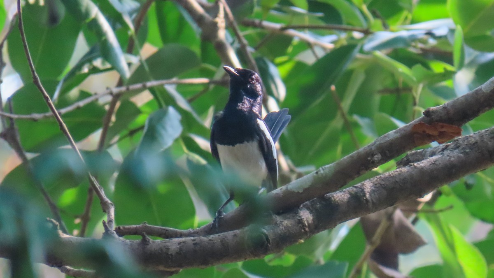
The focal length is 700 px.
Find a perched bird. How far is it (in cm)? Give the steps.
Location: (247, 133)
Opposite edges: (216, 223), (244, 68)
Apparent size = sqrt((244 - 216)**2 + (223 - 68)**2) = 158 px
True size ~ 13.0 cm
Depth = focal length * true size / apparent size = 700 * 13.0 / 158 = 57.6 cm
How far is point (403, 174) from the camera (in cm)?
41.3
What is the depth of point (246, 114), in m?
0.592
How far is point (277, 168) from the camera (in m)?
0.584
